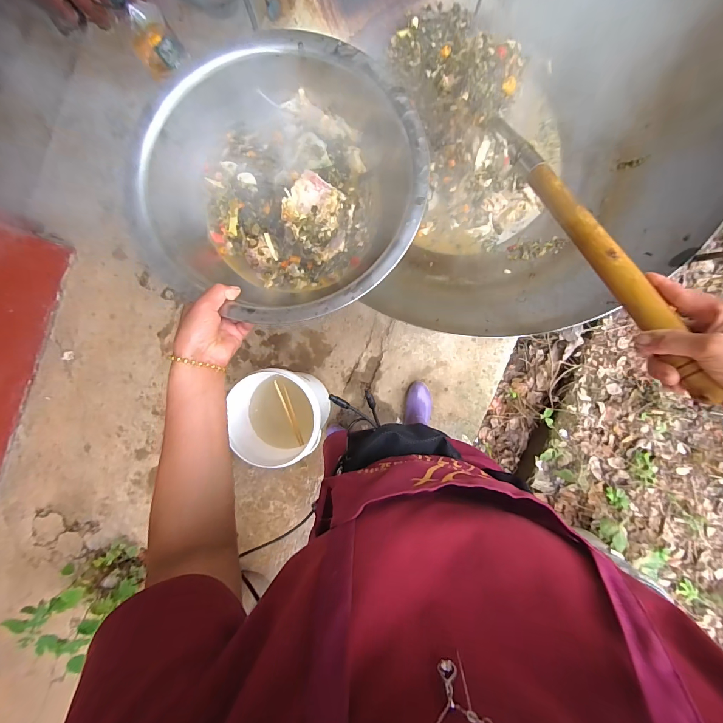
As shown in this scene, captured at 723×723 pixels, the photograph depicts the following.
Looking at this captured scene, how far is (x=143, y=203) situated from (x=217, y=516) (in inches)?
14.05

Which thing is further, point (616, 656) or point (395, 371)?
point (395, 371)

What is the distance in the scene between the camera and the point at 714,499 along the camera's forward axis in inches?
48.78

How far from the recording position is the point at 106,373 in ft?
4.646

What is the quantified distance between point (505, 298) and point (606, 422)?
1051mm

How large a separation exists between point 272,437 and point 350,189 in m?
0.986

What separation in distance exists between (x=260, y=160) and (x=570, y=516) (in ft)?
5.119

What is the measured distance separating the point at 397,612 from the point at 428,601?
0.064ft

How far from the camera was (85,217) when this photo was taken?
1374 mm

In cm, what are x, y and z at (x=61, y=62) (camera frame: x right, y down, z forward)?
(-113.5, -113.3, 129.7)

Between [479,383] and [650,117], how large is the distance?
0.880 meters

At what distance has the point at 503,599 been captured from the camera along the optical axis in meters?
0.194

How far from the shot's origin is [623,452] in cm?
127.5

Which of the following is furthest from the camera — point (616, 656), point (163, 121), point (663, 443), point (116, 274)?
point (116, 274)

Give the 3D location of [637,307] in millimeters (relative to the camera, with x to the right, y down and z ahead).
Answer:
(259, -50, 321)

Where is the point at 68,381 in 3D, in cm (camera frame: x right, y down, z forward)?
(-119.1, 8.3, 139.4)

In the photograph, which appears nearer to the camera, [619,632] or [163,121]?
[619,632]

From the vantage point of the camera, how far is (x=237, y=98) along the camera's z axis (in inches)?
17.79

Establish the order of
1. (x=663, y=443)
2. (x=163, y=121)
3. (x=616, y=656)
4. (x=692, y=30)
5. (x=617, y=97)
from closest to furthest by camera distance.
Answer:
1. (x=616, y=656)
2. (x=163, y=121)
3. (x=692, y=30)
4. (x=617, y=97)
5. (x=663, y=443)

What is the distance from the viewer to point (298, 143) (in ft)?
1.460

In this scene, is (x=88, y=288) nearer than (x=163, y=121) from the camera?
No

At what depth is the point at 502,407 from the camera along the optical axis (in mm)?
1490

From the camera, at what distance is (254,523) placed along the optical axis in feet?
4.551
